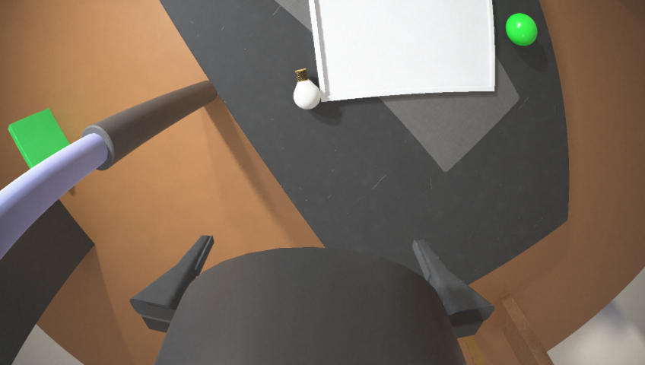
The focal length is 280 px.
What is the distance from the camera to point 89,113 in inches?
38.32

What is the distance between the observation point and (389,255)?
1.816ft

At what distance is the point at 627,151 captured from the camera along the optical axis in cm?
122.0

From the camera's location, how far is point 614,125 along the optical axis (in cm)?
112.3

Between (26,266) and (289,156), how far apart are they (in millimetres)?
1540

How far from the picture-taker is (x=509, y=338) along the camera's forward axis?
1.75 meters

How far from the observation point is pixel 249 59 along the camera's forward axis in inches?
14.83

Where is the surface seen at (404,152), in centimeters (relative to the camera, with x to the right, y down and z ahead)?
(13.7, -5.0, 45.5)

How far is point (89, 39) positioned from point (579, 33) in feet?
7.95

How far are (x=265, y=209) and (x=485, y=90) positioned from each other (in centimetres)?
103.4

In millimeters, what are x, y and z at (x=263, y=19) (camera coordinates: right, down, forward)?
(-85, -236, 351)

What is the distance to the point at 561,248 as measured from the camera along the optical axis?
61.15 inches

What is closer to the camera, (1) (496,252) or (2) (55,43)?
(1) (496,252)

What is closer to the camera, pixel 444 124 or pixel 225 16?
pixel 225 16

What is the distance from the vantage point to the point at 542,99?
0.42m

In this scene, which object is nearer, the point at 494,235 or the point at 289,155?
the point at 289,155

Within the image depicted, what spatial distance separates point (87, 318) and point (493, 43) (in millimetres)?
3077
